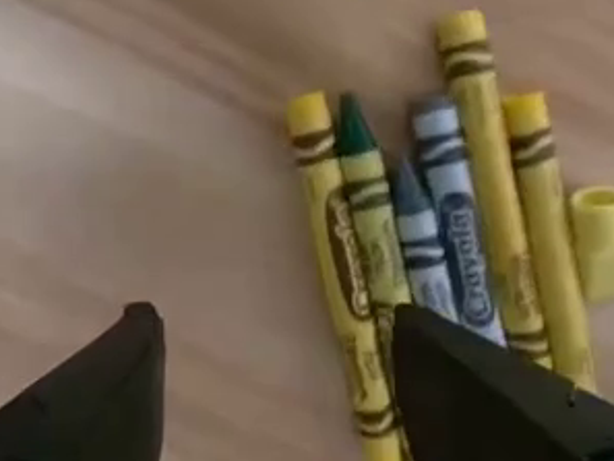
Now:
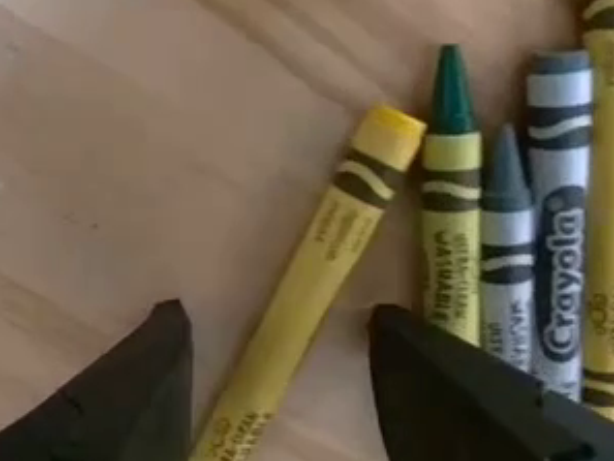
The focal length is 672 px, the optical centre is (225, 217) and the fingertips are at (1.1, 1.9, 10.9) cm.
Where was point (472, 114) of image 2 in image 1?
[374, 143]
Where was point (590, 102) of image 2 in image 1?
[457, 129]
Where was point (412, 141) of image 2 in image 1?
[337, 165]
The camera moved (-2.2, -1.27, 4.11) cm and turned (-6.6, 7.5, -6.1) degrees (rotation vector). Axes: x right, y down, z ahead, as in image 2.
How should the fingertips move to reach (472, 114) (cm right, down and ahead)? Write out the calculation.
Match in image 1: (374, 143)
Lens distortion: small
Corrected for the turn = (374, 143) rotated by (6.6, -7.5, 6.1) degrees = (297, 77)
Disparity in x = 297 − 472 = -175 px
Pixels from centre = 297 − 225 = 72 px
Depth = (focal length × move right − pixels from centre × move ahead) / disparity = (672 × (-2.2) − 72 × 4.11) / (-175) = (-1478.4 − 295.92) / (-175) = -1774.32 / (-175) = 10.1 cm
Right of the camera = (x − centre x) × depth / focal length = (472 − 225) × 10.1 / 672 = 3.7 cm
Down from the camera = (y − centre y) × depth / focal length = (114 − 217) × 10.1 / 672 = -1.5 cm
From the fingertips = (right, down, depth) − fingertips = (3.7, -1.5, 10.1) − (1.1, 1.9, 10.9) = (2.6, -3.4, -0.8) cm
Is that point where the fingertips would close? no
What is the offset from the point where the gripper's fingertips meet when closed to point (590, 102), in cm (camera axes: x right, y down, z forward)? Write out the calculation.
Match in image 1: (457, 129)
Lens distortion: small
Corrected for the turn = (457, 129) rotated by (6.6, -7.5, 6.1) degrees = (378, 74)
Disparity in x = 378 − 590 = -212 px
Pixels from centre = 378 − 225 = 153 px
Depth = (focal length × move right − pixels from centre × move ahead) / disparity = (672 × (-2.2) − 153 × 4.11) / (-212) = (-1478.4 − 628.83) / (-212) = -2107.23 / (-212) = 9.9 cm
Right of the camera = (x − centre x) × depth / focal length = (590 − 225) × 9.9 / 672 = 5.4 cm
Down from the camera = (y − centre y) × depth / focal length = (102 − 217) × 9.9 / 672 = -1.7 cm
From the fingertips = (right, down, depth) − fingertips = (5.4, -1.7, 9.9) − (1.1, 1.9, 10.9) = (4.3, -3.6, -1.0) cm
Is that point where the fingertips would close? no
